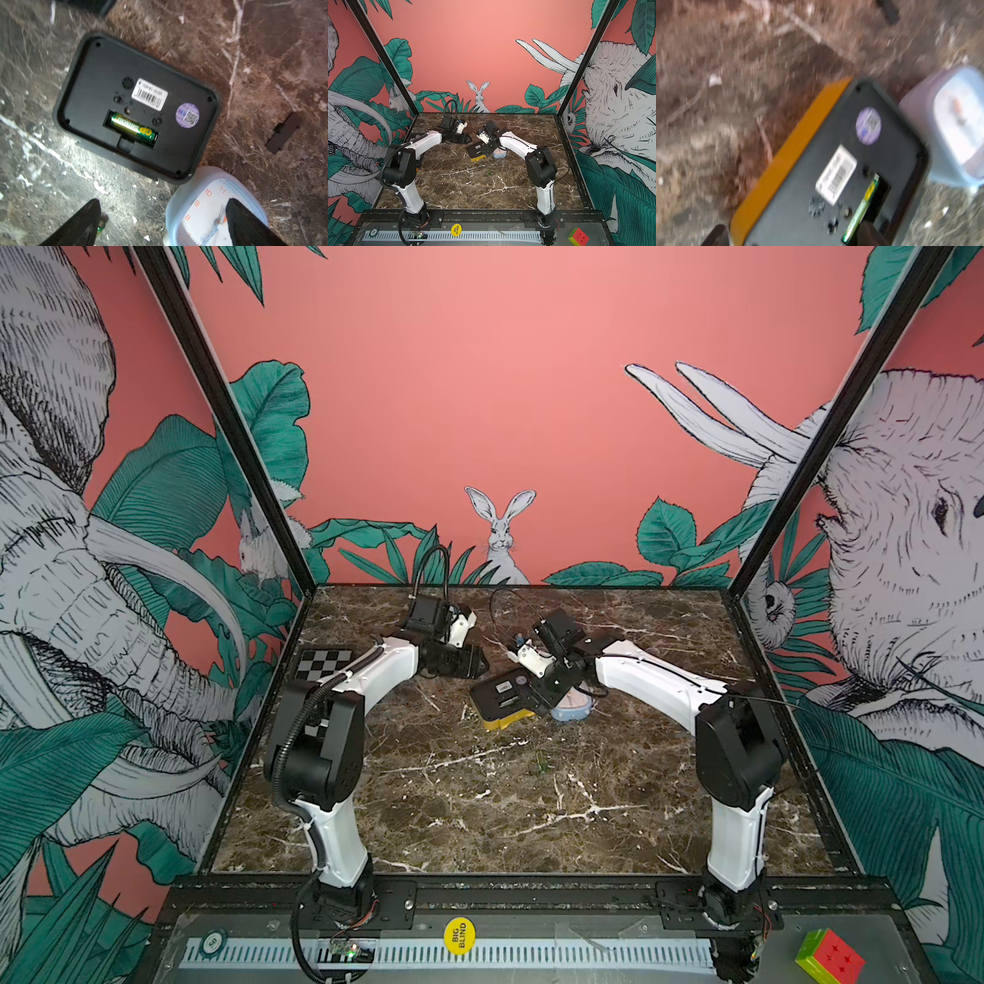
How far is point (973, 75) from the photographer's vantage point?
9.65 inches

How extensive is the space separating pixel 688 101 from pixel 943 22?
286 millimetres

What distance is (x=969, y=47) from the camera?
1.029 feet

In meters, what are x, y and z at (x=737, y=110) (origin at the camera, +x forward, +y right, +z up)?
(0.173, -0.061, 0.009)

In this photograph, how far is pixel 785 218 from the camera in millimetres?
153

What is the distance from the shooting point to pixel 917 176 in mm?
208

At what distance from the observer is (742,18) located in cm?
17.5

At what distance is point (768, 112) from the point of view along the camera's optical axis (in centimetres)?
18.5

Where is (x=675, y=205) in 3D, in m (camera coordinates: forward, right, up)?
(0.153, -0.094, -0.050)

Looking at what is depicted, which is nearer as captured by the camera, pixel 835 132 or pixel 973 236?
pixel 835 132

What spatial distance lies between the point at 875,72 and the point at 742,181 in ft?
0.503

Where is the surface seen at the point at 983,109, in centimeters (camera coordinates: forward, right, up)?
(24.8, 15.1, 1.3)

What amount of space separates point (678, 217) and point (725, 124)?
0.206 ft

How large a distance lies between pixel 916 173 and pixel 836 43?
12.1 cm

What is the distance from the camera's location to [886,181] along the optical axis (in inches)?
7.62

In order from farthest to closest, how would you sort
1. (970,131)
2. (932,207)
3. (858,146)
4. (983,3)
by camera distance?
(983,3) → (932,207) → (970,131) → (858,146)

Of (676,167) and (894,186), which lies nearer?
(676,167)

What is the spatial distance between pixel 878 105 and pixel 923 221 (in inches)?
5.46

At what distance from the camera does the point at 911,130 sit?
20.6 cm

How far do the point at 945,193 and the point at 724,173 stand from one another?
231mm

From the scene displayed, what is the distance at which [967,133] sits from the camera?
0.232 meters

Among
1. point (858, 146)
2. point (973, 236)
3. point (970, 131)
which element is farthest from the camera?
point (973, 236)

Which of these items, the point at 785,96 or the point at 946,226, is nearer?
the point at 785,96
